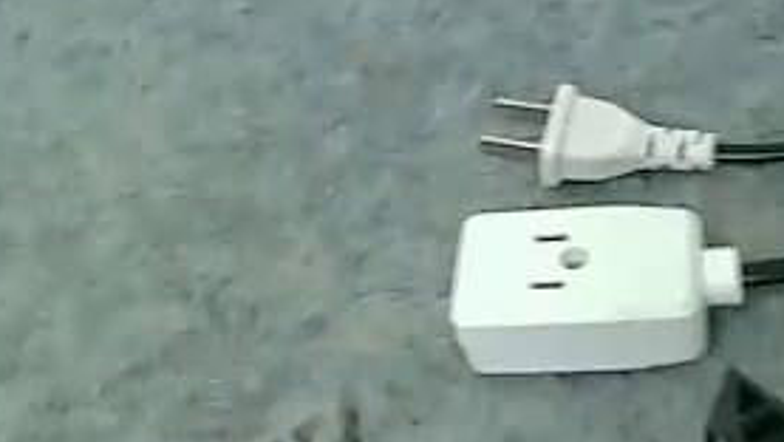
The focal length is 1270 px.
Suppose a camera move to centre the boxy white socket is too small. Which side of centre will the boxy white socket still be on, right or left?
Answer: right
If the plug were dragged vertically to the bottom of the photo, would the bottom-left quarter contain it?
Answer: no
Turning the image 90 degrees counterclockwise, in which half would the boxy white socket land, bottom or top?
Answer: top
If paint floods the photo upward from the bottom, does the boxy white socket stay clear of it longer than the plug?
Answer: no
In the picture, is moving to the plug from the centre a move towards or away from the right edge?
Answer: towards
